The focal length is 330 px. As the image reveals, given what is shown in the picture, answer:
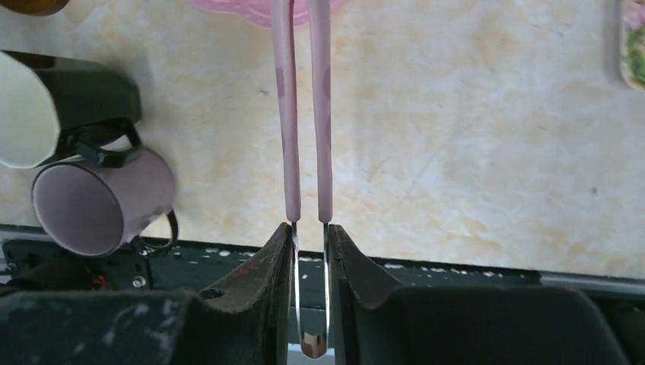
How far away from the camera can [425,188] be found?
0.316 m

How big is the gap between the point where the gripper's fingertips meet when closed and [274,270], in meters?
0.058

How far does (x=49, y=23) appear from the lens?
32.4 centimetres

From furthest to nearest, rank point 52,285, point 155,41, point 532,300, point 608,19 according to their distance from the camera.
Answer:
point 52,285 → point 155,41 → point 608,19 → point 532,300

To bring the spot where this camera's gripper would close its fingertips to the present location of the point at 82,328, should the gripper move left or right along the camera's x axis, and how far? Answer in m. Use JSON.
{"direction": "left", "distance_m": 0.019}

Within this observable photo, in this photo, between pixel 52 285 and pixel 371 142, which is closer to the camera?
pixel 371 142

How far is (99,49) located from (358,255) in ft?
1.175

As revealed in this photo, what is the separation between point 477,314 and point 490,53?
0.976 feet

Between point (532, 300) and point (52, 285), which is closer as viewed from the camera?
point (532, 300)

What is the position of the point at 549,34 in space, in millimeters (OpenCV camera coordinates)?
(183, -121, 262)

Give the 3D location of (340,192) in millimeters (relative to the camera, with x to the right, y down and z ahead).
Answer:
(18, 8, 331)

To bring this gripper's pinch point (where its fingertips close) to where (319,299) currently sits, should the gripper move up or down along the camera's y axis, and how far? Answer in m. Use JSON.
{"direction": "down", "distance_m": 0.108}

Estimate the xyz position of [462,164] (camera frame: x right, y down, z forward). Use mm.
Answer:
(130, -19, 304)

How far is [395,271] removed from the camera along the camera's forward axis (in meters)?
0.346

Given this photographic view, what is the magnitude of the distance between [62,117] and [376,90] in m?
0.246

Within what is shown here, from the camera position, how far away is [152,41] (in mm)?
314

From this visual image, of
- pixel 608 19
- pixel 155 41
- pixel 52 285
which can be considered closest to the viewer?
pixel 608 19

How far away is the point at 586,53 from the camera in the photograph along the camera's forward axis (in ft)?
0.861

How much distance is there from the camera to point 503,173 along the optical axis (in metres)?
0.301

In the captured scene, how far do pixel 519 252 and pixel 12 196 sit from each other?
22.95 inches

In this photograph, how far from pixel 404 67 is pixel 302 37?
0.093 metres

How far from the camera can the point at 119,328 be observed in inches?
1.22

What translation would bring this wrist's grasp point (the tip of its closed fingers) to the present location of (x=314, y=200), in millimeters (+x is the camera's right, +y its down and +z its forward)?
(-4, -4, 190)

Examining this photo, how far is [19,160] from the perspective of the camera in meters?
0.246

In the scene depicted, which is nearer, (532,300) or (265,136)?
(532,300)

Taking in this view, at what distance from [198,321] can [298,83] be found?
0.957 ft

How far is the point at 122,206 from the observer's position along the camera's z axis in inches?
10.86
